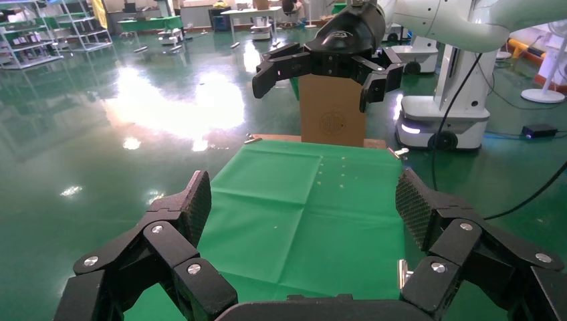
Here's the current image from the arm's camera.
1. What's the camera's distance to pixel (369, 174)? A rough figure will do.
It's roughly 88 centimeters from the lens.
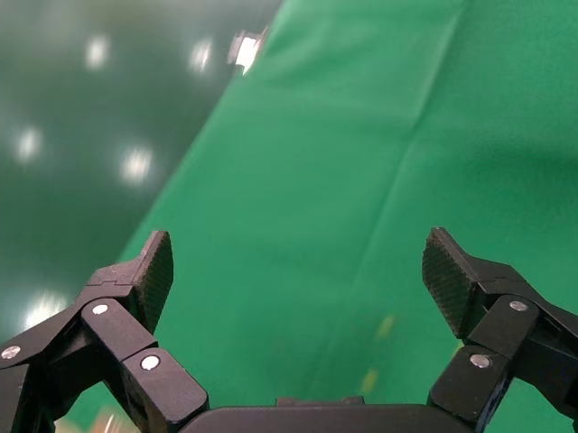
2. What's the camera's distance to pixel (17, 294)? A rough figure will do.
It's roughly 44 centimeters from the lens.
